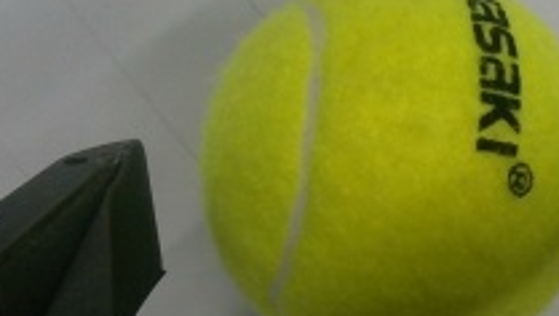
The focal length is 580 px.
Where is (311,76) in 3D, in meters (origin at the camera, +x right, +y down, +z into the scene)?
(0.004, -0.010, 0.077)

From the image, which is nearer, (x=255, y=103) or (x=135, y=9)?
(x=255, y=103)

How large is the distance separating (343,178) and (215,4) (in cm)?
7.3

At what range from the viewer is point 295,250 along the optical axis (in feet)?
0.246

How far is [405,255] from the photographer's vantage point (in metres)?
0.071

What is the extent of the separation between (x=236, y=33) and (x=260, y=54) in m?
0.049

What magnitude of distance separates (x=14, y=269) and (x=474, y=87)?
0.183ft

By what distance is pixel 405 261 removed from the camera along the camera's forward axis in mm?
71

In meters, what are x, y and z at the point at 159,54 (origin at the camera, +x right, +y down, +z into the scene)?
(-0.025, -0.022, 0.133)

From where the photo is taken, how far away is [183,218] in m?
0.134

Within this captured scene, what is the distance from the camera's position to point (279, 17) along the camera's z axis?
8.8 centimetres

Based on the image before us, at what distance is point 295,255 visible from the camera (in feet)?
0.246

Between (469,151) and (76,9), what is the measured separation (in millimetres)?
95

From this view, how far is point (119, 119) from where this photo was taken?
13.4cm

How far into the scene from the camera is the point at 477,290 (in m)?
0.073

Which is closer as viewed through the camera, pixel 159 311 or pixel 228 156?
pixel 228 156

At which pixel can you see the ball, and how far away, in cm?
(402, 159), 7.0 cm
